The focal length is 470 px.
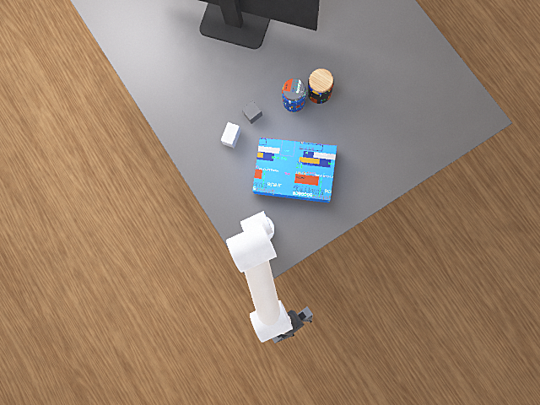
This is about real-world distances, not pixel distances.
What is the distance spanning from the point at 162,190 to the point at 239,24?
2.924ft

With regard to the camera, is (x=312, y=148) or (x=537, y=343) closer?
(x=312, y=148)

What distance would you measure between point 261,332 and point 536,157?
1.62 m

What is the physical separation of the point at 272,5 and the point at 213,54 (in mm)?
271

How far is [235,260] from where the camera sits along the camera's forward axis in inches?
32.89

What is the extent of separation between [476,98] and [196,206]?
120.3cm

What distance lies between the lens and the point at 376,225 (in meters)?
2.05

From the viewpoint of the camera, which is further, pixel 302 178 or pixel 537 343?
pixel 537 343

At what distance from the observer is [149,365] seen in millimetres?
2035

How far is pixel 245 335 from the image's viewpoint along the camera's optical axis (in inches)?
79.78

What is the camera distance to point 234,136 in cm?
145.5

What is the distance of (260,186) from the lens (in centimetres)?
142.0

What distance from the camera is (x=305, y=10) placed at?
1.36 m

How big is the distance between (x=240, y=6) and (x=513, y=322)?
1.63m

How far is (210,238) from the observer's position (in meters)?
2.08

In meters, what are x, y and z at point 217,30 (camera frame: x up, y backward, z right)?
(0.571, -1.541, -0.176)

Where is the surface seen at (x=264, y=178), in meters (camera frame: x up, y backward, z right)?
(0.073, -1.422, -0.017)

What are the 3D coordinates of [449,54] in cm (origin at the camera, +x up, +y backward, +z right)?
(46.4, -149.6, 56.0)

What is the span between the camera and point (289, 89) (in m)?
1.39

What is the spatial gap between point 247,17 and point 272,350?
4.398 feet
